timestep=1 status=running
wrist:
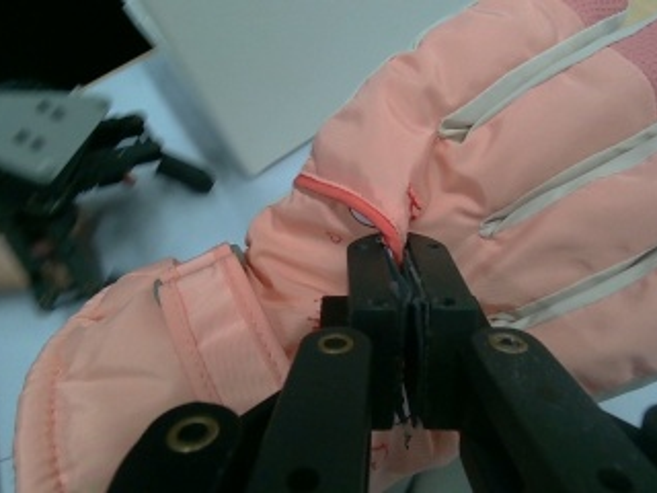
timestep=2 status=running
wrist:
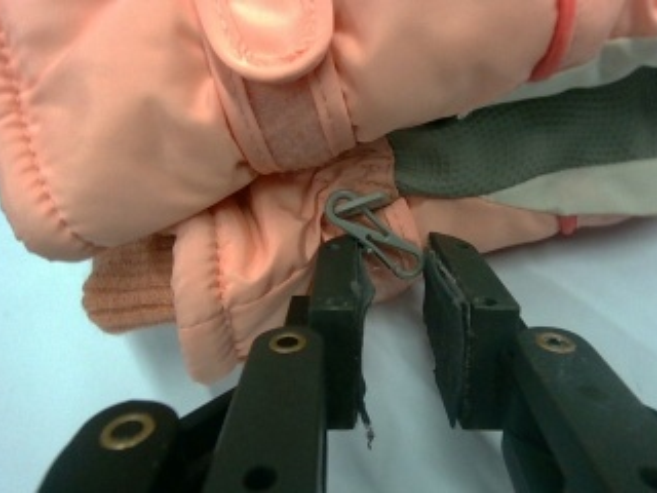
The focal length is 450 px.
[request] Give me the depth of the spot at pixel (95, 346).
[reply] The camera is 160 mm from the spot at pixel (95, 346).
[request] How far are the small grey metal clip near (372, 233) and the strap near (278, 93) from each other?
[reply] Roughly 37 mm.
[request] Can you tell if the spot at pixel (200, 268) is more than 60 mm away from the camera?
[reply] Yes.
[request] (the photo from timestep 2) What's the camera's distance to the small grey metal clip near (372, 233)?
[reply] 102 mm from the camera.
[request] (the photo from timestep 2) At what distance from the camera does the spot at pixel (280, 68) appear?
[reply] 92 mm or so.
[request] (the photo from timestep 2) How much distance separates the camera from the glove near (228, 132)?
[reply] Roughly 103 mm.
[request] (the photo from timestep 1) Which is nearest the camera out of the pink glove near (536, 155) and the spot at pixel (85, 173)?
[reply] The pink glove near (536, 155).
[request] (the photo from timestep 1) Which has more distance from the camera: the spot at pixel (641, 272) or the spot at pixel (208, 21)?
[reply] The spot at pixel (208, 21) is further.
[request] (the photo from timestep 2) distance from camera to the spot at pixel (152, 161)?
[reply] I'd estimate 104 mm.
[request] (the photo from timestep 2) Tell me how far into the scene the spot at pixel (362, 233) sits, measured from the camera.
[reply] It's roughly 102 mm from the lens.
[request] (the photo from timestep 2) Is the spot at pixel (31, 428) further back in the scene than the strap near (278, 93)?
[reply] Yes.
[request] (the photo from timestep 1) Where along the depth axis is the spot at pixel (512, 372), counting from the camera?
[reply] The spot at pixel (512, 372) sits about 62 mm away.
